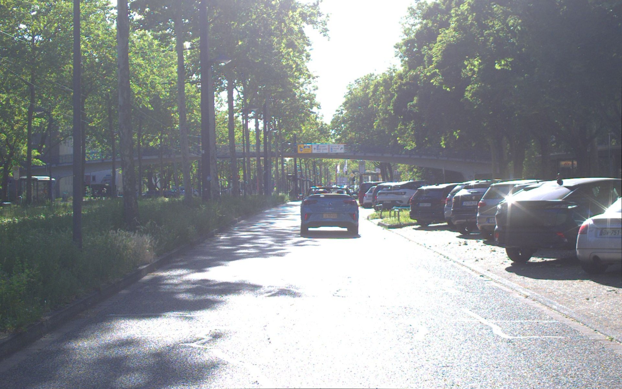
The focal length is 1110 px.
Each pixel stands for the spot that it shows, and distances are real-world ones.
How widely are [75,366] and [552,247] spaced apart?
1146 cm

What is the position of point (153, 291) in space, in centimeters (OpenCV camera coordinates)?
(-224, 145, 1597)

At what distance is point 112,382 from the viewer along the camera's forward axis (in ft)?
28.4

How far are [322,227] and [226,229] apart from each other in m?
3.36

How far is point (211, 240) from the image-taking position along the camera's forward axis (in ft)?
92.9

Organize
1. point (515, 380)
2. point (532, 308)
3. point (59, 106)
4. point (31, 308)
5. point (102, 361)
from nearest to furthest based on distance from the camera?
point (515, 380) → point (102, 361) → point (31, 308) → point (532, 308) → point (59, 106)

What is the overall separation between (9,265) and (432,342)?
4.83 meters

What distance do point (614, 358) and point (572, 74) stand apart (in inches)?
860

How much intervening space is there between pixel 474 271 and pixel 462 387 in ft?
37.8

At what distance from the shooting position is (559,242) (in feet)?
62.0

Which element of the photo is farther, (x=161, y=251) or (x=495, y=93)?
(x=495, y=93)

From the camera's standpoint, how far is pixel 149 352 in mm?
10333

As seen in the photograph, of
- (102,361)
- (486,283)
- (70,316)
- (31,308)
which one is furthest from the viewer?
(486,283)

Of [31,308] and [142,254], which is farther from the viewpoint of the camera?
[142,254]

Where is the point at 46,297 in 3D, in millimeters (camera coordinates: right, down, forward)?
(-2797, 1126, 11818)

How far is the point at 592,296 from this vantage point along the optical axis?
1491 centimetres

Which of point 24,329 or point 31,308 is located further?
point 31,308

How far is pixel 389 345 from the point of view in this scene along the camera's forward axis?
10.7m

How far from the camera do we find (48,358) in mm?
9844

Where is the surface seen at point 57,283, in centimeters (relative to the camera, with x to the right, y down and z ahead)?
(-282, 103, 1247)

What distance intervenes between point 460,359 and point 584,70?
2131cm

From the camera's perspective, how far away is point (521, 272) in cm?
1906

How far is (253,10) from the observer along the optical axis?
5070 cm
